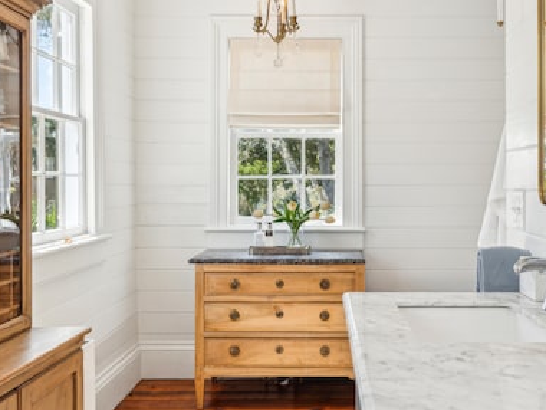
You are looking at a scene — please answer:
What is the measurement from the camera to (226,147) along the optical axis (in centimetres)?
392

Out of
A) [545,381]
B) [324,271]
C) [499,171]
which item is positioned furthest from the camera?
[324,271]

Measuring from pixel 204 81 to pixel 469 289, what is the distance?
2.05 m

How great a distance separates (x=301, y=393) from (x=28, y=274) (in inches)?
78.7

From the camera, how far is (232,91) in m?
3.89

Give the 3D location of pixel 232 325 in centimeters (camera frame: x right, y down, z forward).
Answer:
(-21, 64, 344)

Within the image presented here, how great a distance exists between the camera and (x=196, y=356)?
3.49 meters

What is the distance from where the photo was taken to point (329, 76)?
12.6 ft

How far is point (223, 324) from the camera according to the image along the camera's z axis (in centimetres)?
345

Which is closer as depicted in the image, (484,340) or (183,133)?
(484,340)

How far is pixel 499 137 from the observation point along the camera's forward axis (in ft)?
12.4

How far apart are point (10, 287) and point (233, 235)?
6.66ft

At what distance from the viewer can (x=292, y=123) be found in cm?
386

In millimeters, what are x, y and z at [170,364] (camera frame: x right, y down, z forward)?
(-626, 978, 3994)

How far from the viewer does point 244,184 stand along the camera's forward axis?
13.1 ft

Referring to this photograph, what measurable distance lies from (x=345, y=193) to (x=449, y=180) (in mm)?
636

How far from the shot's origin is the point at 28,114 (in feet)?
6.77

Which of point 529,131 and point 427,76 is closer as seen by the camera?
point 529,131

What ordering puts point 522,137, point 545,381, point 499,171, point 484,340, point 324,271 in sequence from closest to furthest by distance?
point 545,381 → point 484,340 → point 522,137 → point 499,171 → point 324,271

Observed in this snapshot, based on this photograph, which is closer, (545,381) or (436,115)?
(545,381)

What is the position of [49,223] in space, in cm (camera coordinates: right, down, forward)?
(-102, 8, 302)

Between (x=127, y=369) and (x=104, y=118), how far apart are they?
143 cm

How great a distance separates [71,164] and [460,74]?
2.29 meters
